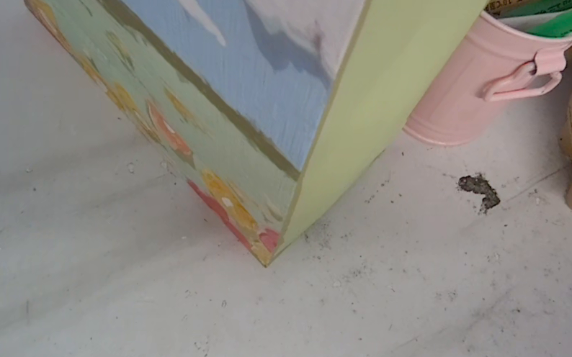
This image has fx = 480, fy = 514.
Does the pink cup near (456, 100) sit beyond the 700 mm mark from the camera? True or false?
false

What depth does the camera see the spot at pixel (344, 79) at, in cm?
11.3

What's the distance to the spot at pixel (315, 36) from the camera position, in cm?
10.5

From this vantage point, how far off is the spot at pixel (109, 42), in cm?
22.9

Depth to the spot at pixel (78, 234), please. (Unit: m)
0.289

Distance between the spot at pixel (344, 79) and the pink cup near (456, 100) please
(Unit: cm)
19.5

